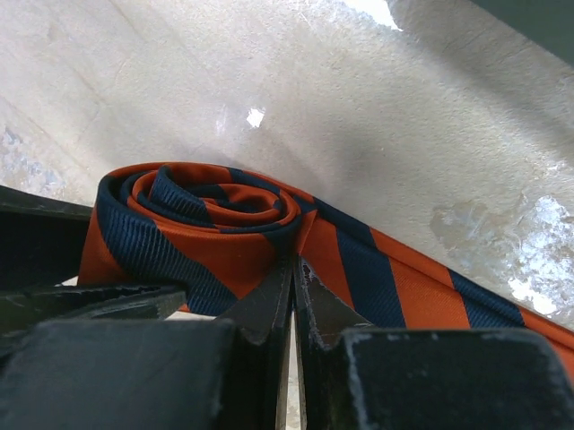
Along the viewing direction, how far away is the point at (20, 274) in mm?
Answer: 114 millimetres
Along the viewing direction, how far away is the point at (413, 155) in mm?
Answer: 136 millimetres
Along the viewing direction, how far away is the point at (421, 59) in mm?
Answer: 126 millimetres
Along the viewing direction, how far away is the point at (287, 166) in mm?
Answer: 157 millimetres
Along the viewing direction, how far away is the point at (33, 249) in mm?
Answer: 111 millimetres
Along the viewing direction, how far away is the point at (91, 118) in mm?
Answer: 195 millimetres
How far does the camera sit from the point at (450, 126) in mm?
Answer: 128 millimetres
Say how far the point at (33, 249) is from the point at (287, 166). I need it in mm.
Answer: 98 millimetres
